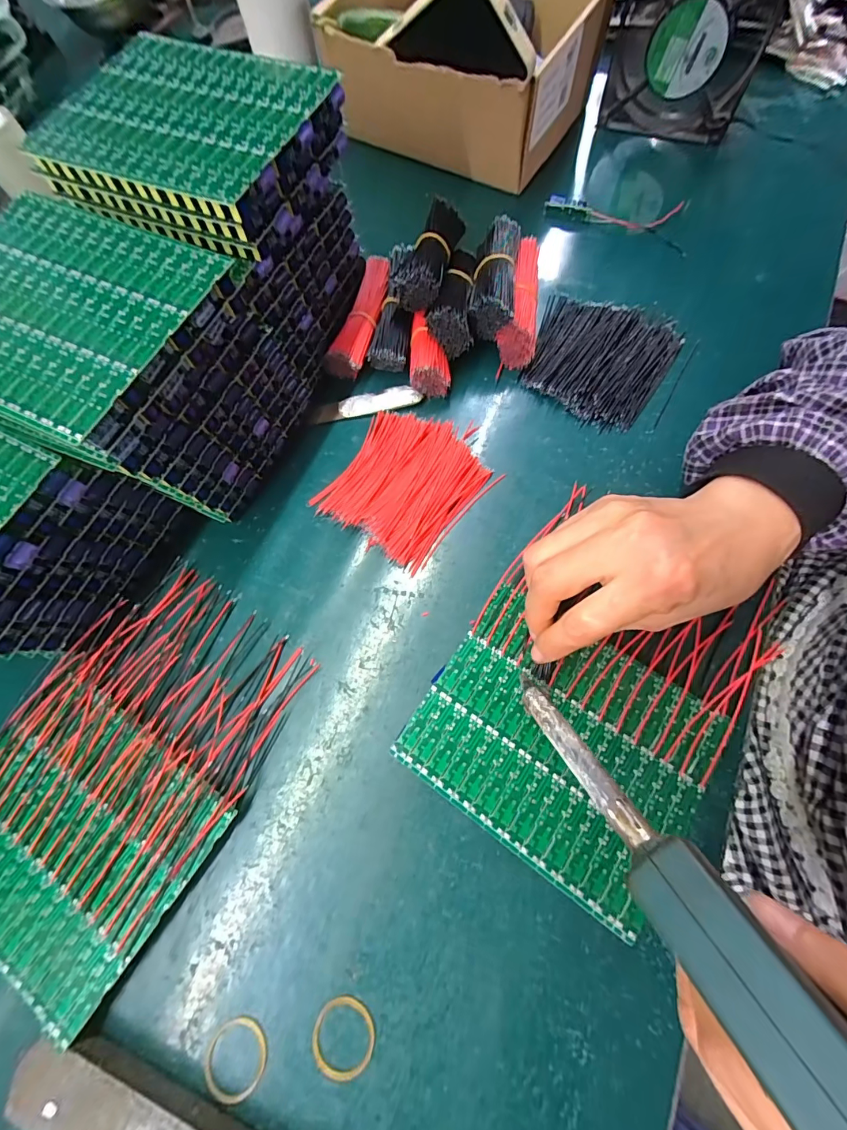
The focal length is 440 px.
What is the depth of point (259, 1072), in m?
0.217
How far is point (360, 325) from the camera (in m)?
0.347
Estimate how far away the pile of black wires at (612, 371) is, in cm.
34.7
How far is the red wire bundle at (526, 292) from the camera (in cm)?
35.4
